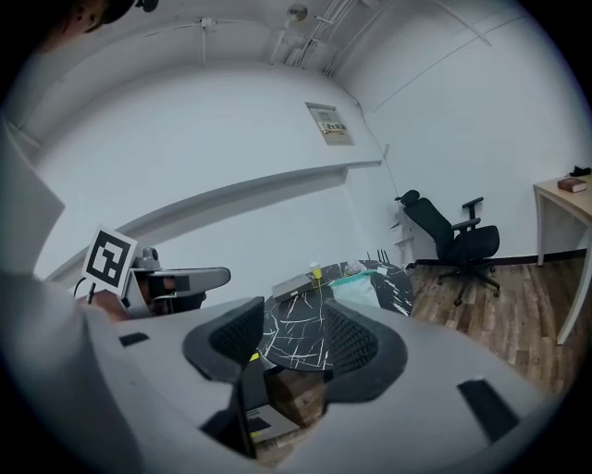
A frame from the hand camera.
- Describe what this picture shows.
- A wide-angle view past a gripper's two dark fingers shows a white-walled room with a round black table holding a few items, an office chair, and a desk at the right.
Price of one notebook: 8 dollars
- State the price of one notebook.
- 8 dollars
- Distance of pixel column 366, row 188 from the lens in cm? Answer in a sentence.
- Its depth is about 132.0 centimetres.
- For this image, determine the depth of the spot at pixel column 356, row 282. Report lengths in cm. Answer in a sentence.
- It's 40.3 centimetres away.
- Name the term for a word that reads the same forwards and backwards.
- A word that reads the same in both directions is called a palindrome.
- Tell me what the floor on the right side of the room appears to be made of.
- Wood or wood-look planks
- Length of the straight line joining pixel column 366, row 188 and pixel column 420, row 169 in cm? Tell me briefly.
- Estimated: 68.7 centimetres.
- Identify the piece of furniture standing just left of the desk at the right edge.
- It is a black office chair with a headrest and armrests.
